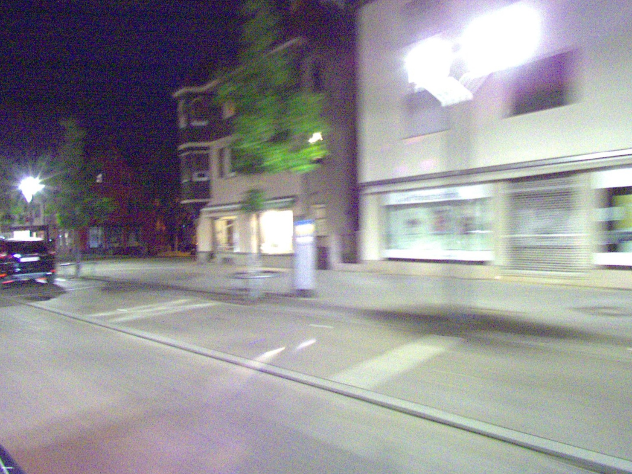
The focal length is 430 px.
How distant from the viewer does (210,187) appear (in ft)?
76.6

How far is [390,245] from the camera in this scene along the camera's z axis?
48.5 feet

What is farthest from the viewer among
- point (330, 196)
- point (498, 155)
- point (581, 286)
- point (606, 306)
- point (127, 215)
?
point (127, 215)

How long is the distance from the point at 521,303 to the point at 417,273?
5.54 meters

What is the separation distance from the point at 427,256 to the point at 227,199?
12139 millimetres

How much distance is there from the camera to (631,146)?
9126mm

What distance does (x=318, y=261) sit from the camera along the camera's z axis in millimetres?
17731

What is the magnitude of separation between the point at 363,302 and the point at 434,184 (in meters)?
5.60

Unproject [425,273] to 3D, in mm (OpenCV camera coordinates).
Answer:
(3476, 1129, 13356)

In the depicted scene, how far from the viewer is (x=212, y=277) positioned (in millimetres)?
15538

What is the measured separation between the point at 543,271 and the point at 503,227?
4.93ft

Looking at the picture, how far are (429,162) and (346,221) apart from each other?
693 centimetres

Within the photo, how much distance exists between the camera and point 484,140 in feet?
38.6

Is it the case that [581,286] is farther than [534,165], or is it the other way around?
[534,165]

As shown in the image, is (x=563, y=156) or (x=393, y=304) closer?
(x=393, y=304)

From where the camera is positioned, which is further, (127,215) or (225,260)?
(127,215)

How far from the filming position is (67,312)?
9.25 m

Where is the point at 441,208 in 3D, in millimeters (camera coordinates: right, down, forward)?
(3991, -864, 13336)

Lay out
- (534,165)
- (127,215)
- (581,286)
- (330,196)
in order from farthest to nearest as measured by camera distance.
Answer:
(127,215) > (330,196) > (534,165) > (581,286)

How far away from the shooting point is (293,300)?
959cm

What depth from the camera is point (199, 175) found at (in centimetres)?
2583

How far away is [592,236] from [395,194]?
5.97 metres

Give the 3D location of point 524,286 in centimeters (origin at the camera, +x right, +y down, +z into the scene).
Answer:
(509, 118, 1020)
